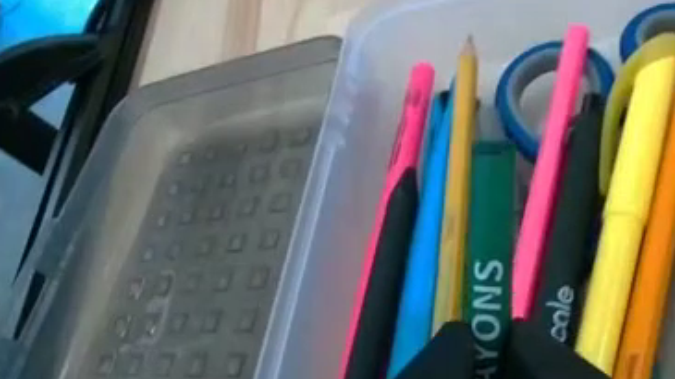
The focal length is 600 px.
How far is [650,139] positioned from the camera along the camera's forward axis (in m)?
0.146

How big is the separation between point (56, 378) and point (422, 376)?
22.1 centimetres

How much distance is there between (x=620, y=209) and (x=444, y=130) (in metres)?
0.070

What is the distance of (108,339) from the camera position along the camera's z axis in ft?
0.840

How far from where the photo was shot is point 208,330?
228mm

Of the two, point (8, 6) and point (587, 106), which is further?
point (8, 6)

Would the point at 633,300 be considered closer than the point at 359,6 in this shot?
Yes

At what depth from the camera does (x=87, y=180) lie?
0.287m

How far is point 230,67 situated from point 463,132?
125 millimetres

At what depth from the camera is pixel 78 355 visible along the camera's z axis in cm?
25.9

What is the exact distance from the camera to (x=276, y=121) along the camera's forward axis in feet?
0.910

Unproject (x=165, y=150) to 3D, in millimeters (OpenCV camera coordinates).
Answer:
(-81, -18, 310)

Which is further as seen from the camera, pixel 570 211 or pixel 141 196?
pixel 141 196

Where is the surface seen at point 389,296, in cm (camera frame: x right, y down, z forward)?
(1.5, 3.1, 17.1)

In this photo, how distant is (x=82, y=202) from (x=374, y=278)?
162 millimetres

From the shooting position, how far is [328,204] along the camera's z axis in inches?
7.35

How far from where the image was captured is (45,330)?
0.256 m

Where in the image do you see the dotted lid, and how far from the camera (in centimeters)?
(185, 278), 25.0 centimeters
